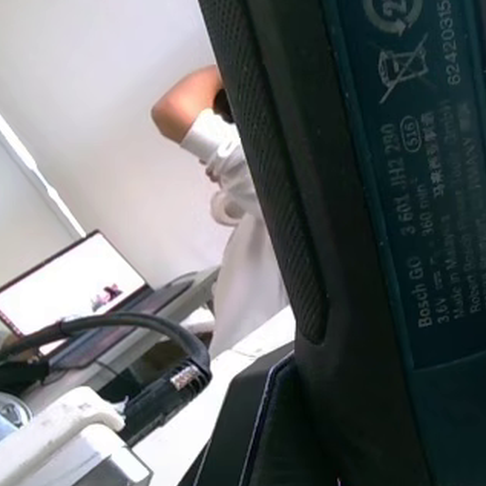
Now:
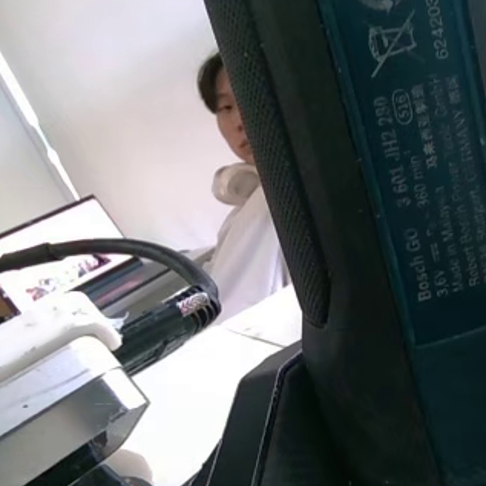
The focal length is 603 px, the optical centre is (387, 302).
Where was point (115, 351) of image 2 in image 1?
[120, 431]
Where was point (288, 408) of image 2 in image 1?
on the gripper
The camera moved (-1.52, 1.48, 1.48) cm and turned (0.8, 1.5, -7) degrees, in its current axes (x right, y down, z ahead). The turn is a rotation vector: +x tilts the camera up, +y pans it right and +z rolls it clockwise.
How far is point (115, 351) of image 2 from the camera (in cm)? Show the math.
In image 1: (120, 431)
Lens distortion: small
Without the rotation = (120, 431) rotated by (-0.8, -1.5, 7) degrees = (86, 406)
Disparity in y = 406 − 351 = 55 px
Pixels from centre = 406 − 302 = 104 px
Depth = (focal length × move down − pixels from centre × move ahead) / disparity = (603 × 1.48 − 104 × 1.48) / 55 = (892.44 − 153.92) / 55 = 738.52 / 55 = 13.4 cm
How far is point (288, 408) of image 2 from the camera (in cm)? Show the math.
In image 1: it moves with the camera, so can't triangulate
Estimated depth ≈ 7.5 cm
